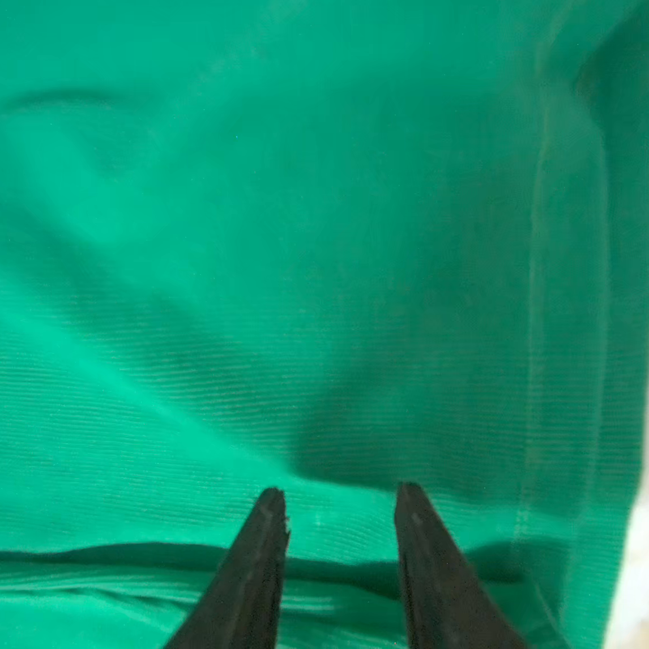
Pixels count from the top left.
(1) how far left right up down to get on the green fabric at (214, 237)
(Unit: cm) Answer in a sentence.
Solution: Jog 3.0 cm to the left and 5.8 cm up.
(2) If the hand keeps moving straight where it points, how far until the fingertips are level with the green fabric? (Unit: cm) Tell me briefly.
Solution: About 3.2 cm.
